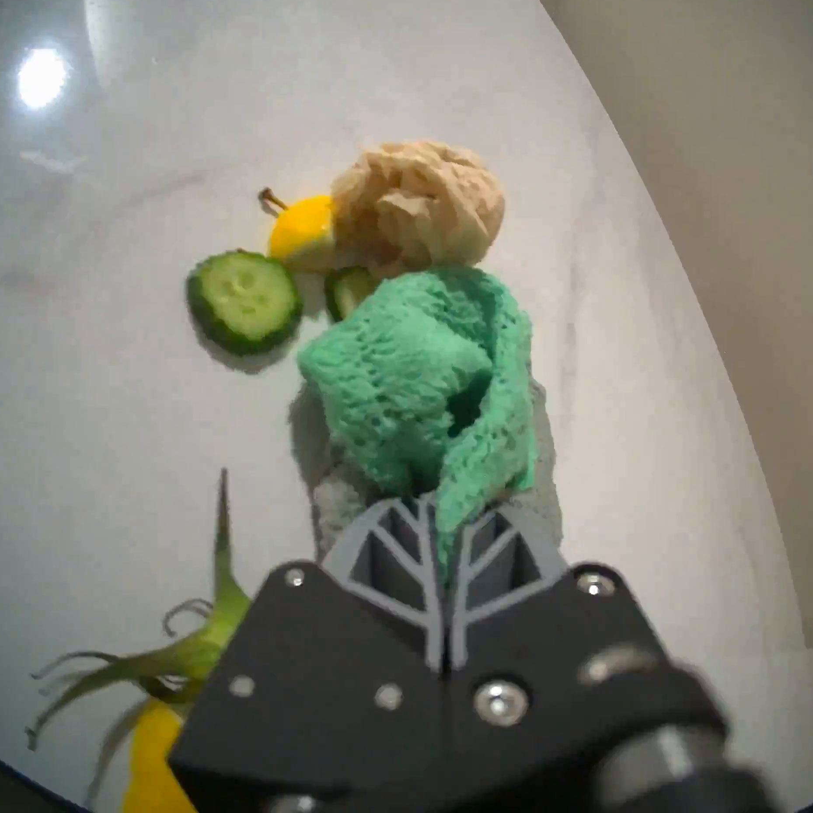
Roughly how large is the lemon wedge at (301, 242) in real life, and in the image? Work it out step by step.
True size ≈ 2.0 cm
Endpoints: (301, 200), (301, 271)
Size in the image = 271 - 200 = 71 px
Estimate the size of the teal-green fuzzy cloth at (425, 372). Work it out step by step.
True size ≈ 6.5 cm
Endpoints: (364, 301), (527, 488)
Size in the image = √((527 - 364)² + (488 - 301)²) = 248 px
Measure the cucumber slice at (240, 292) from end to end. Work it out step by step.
True size ≈ 2.5 cm
Endpoints: (224, 253), (265, 351)
Size in the image = √((265 - 224)² + (351 - 253)²) = 106 px
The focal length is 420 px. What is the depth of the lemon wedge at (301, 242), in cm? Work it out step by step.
Depth = focal length · true size / size in the image = 420 · 2.0 / 71 = 11.8 cm
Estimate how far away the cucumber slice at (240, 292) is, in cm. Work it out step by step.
Depth = focal length · true size / size in the image = 420 · 2.5 / 106 = 9.9 cm
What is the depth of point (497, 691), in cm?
5.0
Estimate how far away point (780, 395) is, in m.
0.777
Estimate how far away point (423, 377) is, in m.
0.099
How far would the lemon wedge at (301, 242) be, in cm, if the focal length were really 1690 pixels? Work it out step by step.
Depth = focal length · true size / size in the image = 1690 · 2.0 / 71 = 47.6 cm
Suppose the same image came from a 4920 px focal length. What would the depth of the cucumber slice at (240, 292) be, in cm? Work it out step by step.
Depth = focal length · true size / size in the image = 4920 · 2.5 / 106 = 116.0 cm
